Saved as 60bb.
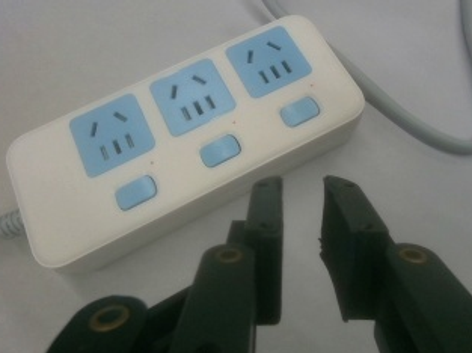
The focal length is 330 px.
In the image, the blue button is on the left.
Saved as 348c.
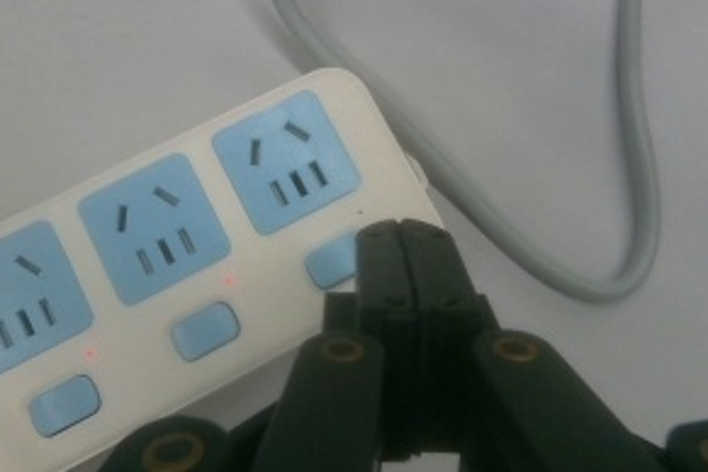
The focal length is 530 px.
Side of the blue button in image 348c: left.
